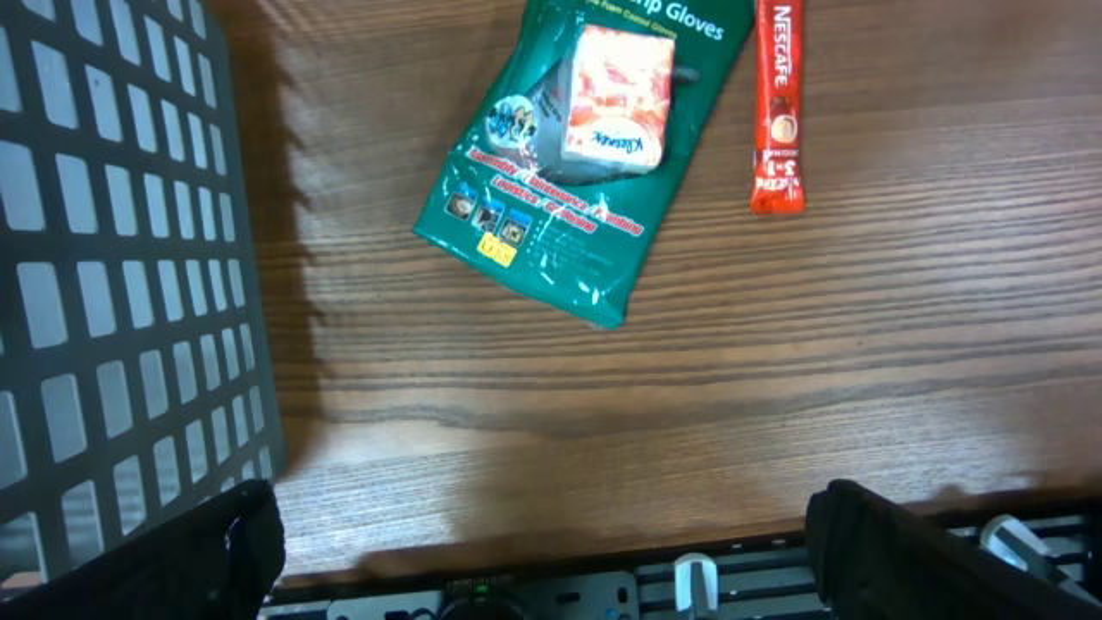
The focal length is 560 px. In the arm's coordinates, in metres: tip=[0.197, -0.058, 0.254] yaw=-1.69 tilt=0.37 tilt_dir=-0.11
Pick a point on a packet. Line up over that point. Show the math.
Packet: pixel (572, 154)
Going straight down, the gripper lands at: (552, 328)
Error right in the image ~ 0.011 m
Error up in the image ~ 0.102 m
Image right, in the arm's axes = (cos(yaw), sin(yaw)) = (cos(-1.69), sin(-1.69)) = (-0.119, -0.993)
Image up, in the arm's axes = (-sin(yaw), cos(yaw)) = (0.993, -0.119)
Move = error right * image right + error up * image up = 0.011 * (-0.119, -0.993) + 0.102 * (0.993, -0.119) = (0.100, -0.023) m
New position = tip + move = (0.197, -0.058) + (0.100, -0.023) = (0.297, -0.081) m
Distance to move = sqrt(0.100**2 + (-0.023)**2) = 0.103 m
Lined up before moving (within 0.02 m)? 0.103 >= 0.02, so no
